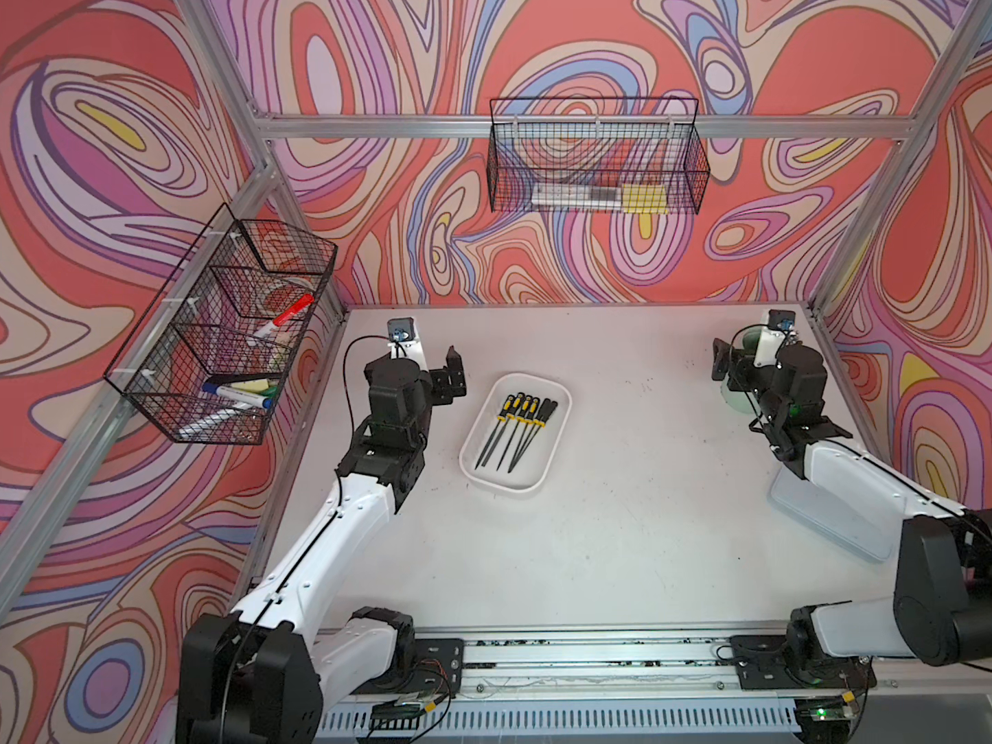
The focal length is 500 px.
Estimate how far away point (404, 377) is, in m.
0.605
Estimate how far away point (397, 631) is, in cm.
65.0
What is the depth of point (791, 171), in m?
1.009
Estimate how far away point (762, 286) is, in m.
1.243
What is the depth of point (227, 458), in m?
0.864
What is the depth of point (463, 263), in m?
1.176
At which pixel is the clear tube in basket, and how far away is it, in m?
(609, 196), 0.832 m
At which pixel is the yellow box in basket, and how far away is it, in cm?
(656, 196), 93.1 cm
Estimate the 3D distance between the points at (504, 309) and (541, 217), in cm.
27.3
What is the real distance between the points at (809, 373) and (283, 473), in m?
0.964
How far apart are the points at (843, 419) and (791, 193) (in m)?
0.480
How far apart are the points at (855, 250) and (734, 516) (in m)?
0.658
